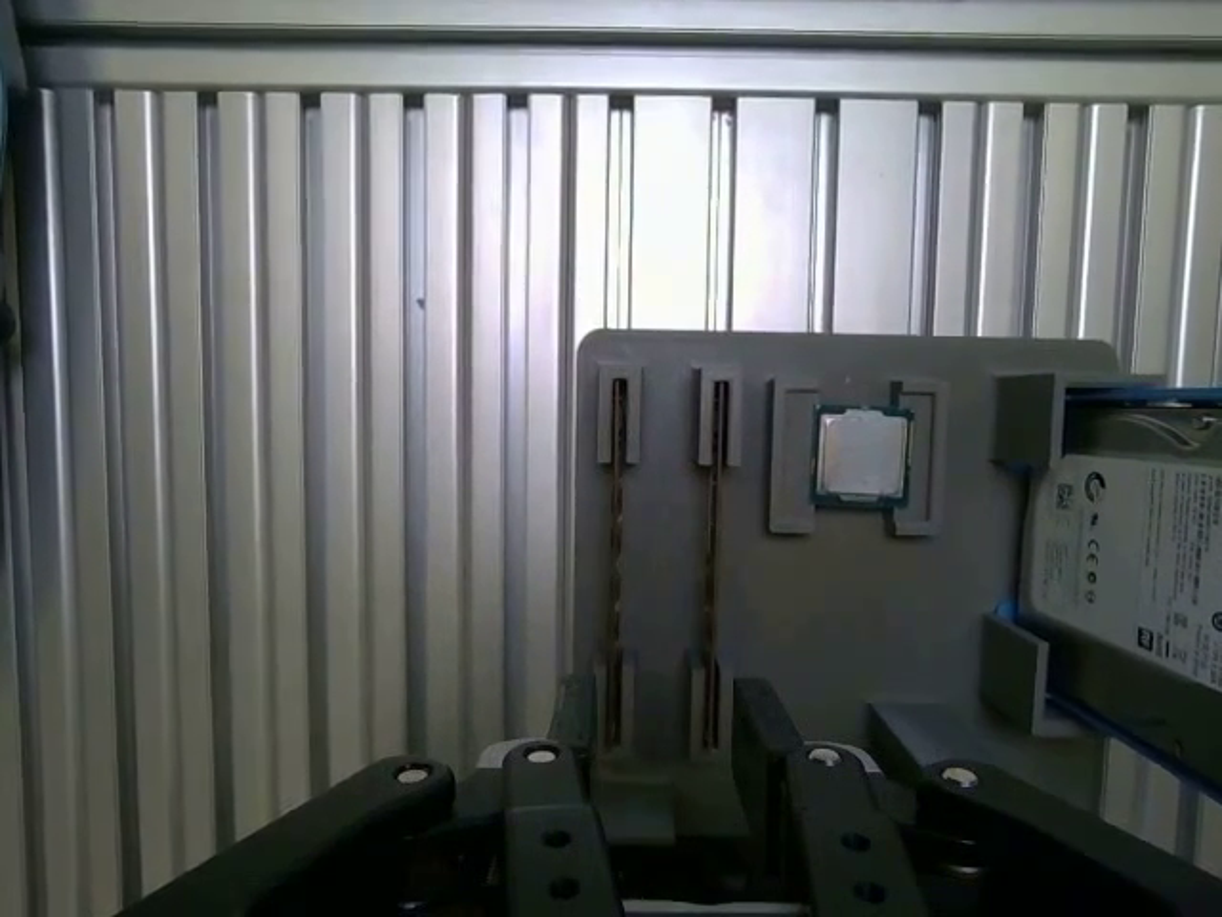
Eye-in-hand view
The square silver chip seen at (863, 440) is approximately 1.3 inches in width.
The camera sees the square silver chip seen at (863, 440) at a depth of 10.8 inches.
